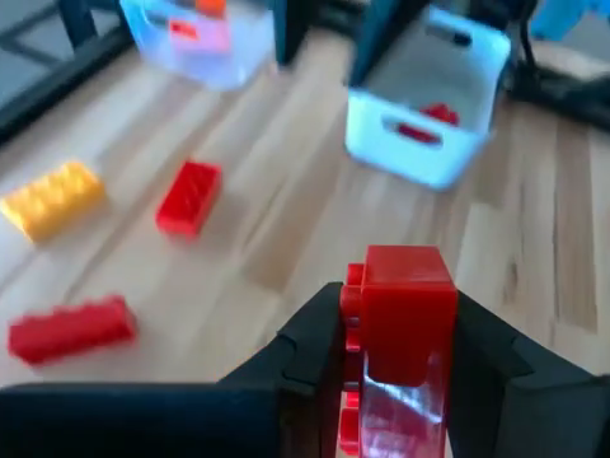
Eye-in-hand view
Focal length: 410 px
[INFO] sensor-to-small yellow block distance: 30.7 centimetres
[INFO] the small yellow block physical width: 4.0 centimetres
